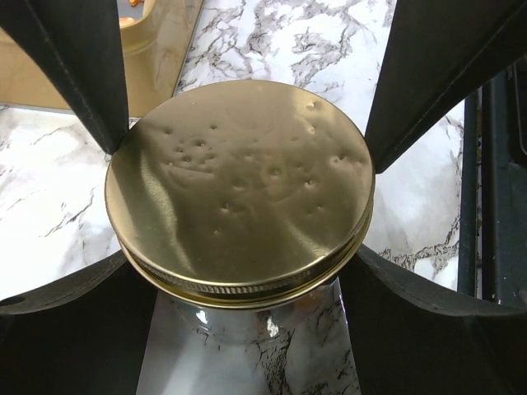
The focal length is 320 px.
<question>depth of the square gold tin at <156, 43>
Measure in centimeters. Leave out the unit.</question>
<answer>17</answer>
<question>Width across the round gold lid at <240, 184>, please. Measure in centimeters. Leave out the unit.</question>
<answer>8</answer>
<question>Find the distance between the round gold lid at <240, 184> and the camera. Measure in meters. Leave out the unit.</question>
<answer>0.09</answer>
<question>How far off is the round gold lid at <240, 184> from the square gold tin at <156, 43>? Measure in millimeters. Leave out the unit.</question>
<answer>117</answer>
